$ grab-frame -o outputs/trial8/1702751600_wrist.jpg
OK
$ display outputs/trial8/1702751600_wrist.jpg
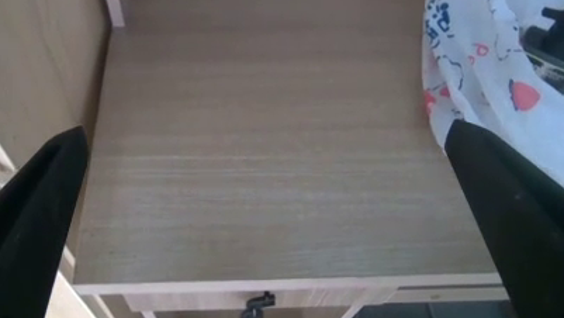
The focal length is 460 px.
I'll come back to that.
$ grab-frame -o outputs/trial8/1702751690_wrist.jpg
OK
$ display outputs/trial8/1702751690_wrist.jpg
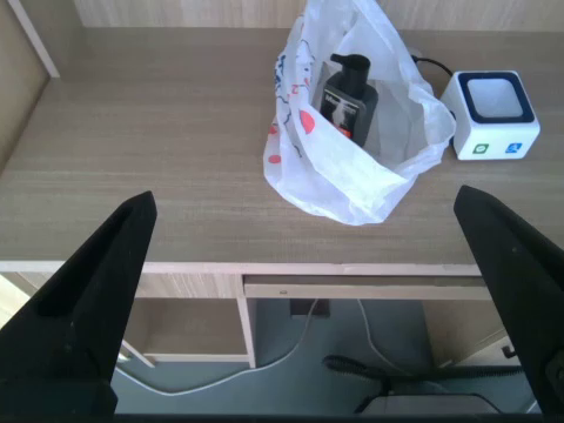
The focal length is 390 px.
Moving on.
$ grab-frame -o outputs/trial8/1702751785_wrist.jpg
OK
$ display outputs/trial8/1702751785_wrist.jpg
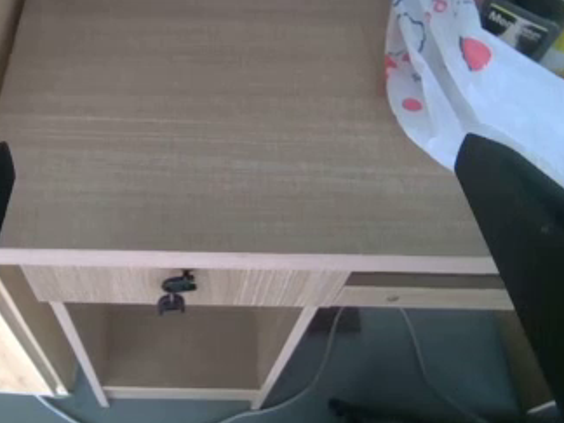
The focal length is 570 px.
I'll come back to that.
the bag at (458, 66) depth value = 47 cm
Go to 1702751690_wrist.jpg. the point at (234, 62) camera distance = 63 cm
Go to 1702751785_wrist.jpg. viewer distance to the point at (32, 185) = 43 cm
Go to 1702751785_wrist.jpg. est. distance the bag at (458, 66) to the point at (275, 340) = 46 cm
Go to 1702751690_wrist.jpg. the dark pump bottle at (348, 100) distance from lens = 45 cm
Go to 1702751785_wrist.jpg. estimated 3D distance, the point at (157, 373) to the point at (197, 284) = 52 cm
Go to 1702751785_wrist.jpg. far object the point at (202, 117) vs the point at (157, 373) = the point at (157, 373)
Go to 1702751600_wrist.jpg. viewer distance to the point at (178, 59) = 52 cm
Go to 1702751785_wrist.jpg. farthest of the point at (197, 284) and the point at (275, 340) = the point at (275, 340)
